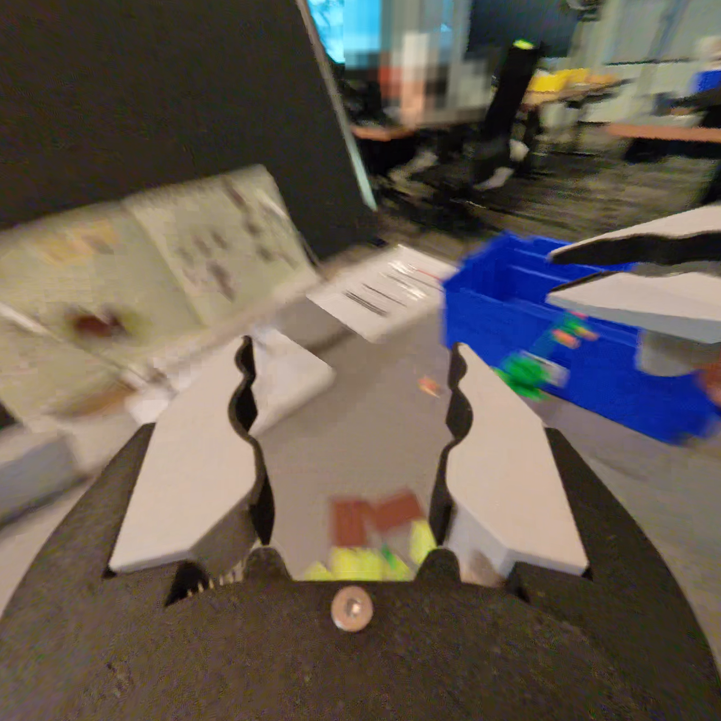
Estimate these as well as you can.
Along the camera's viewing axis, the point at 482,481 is 7.3 cm out.
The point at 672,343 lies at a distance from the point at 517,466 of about 14.0 cm.
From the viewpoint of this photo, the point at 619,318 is 15.2 cm away.
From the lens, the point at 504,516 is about 6.6 cm away.
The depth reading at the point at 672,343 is 15.9 cm.
